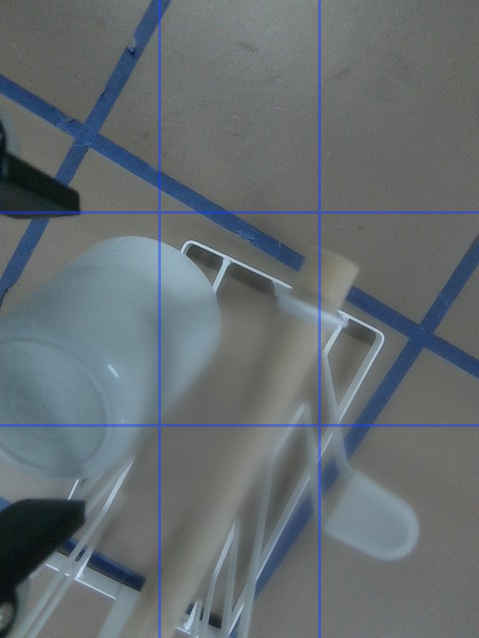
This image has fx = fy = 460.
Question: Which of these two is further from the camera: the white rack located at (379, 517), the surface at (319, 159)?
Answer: surface at (319, 159)

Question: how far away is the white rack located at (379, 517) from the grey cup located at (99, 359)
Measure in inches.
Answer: 3.6

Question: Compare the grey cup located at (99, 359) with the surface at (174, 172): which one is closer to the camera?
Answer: grey cup located at (99, 359)

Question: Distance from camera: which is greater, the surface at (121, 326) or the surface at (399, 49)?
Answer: surface at (399, 49)

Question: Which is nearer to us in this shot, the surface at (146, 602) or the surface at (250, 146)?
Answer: surface at (146, 602)

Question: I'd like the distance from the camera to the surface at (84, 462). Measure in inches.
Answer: 5.5

